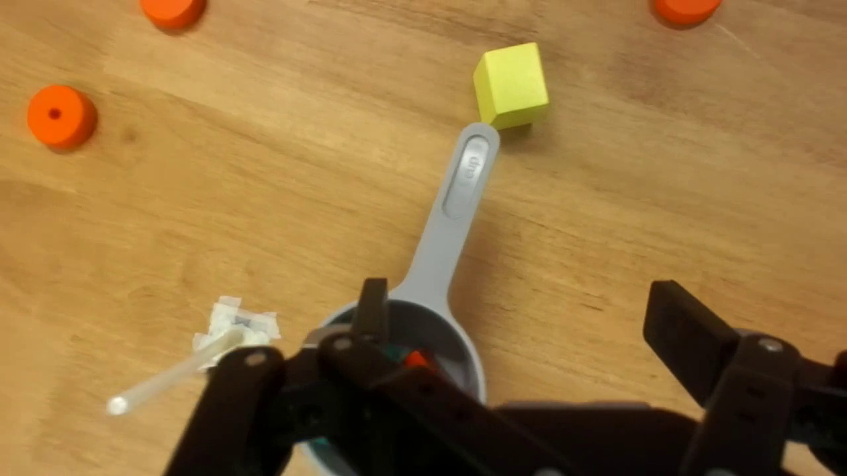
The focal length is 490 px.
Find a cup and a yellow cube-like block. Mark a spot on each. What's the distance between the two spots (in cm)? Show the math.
Cup: pixel (425, 328), depth ≈ 23.4 cm
Yellow cube-like block: pixel (513, 101), depth ≈ 24.8 cm
Gap in the image plane ≈ 12.2 cm
Depth gap = 24.8 − 23.4 = 1.4 cm
Total distance = √(gap in the image plane² + depth gap²) = √(12.2² + 1.4²) = 12.3 cm
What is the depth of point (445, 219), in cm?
21.7
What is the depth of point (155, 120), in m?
0.293
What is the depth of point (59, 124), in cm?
28.6
